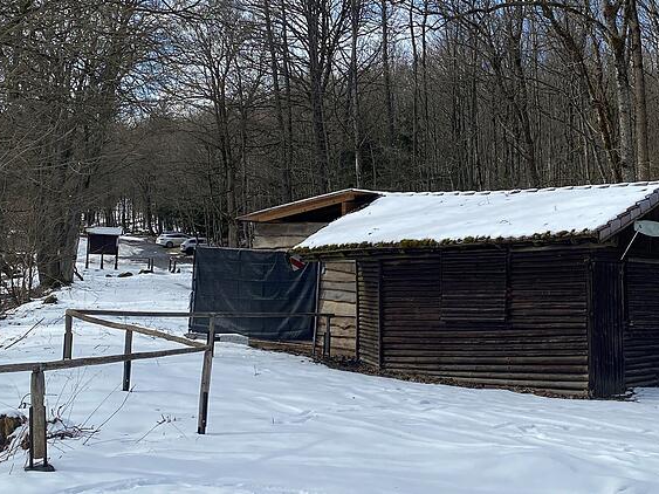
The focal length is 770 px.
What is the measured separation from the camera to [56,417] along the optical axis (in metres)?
7.51

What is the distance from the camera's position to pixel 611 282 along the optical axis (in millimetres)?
12059

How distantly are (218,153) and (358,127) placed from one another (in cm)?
1557

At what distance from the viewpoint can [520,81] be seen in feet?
80.5

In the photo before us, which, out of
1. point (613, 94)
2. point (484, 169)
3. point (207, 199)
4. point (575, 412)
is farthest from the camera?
point (207, 199)

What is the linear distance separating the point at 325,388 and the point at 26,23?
20.0 ft

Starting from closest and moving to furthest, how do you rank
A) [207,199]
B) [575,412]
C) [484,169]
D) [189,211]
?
[575,412], [484,169], [207,199], [189,211]

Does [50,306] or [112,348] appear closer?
[112,348]

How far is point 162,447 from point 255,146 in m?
22.7

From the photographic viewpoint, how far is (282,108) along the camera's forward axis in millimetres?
28466

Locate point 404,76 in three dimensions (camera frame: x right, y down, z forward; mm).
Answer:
(3673, -8340, 37498)

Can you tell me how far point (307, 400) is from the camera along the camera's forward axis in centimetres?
973

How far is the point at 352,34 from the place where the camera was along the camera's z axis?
2836cm

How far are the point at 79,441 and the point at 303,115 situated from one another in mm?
25792

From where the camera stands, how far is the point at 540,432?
852 centimetres

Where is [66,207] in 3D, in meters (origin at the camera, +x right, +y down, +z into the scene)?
(-7.07, -1.05, 21.01)

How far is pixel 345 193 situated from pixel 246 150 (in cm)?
1499

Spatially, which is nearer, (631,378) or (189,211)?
(631,378)

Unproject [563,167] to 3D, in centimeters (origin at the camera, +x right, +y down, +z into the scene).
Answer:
(1157, -390, 3749)

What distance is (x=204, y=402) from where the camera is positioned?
7472 mm

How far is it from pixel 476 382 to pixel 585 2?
37.6 ft

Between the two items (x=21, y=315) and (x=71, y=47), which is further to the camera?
(x=21, y=315)

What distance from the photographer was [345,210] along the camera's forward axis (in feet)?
55.9
